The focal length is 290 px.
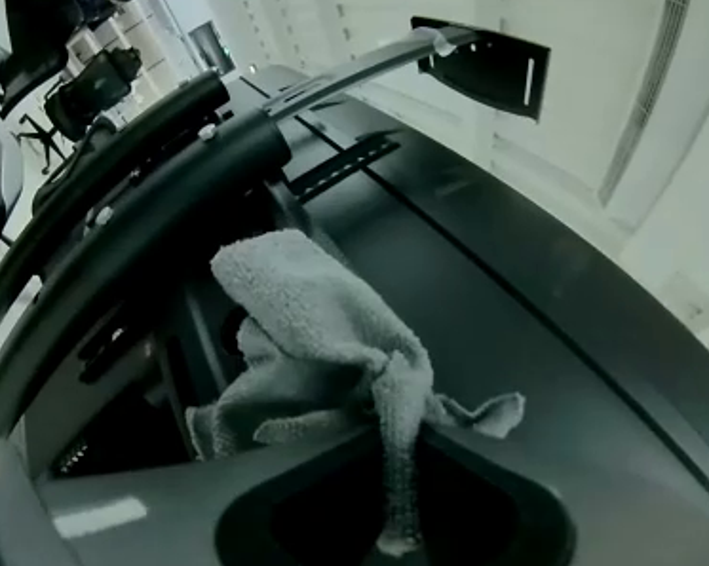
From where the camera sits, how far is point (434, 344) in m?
0.20

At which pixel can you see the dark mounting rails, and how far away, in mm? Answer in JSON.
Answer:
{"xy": [158, 175], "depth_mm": 178}

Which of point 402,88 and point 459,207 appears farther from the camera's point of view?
point 402,88

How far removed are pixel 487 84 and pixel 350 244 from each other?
0.34 meters

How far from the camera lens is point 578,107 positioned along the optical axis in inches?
40.01

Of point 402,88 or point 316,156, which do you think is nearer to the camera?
point 316,156

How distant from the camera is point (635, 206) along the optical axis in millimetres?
823

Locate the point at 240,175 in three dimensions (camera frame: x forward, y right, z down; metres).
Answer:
(0.188, -0.079, -0.072)

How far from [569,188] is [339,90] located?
1766 millimetres

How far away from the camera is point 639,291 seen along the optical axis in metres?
0.19

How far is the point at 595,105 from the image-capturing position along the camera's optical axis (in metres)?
0.93

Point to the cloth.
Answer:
(310, 335)

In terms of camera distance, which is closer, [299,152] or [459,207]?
[459,207]

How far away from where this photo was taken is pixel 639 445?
0.415ft

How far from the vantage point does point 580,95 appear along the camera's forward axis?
0.97m

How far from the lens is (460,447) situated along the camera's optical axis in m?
0.07

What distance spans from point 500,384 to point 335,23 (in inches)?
126.99

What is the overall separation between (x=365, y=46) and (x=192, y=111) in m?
2.67

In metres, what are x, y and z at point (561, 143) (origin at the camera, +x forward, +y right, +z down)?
(1.247, 1.133, -0.797)
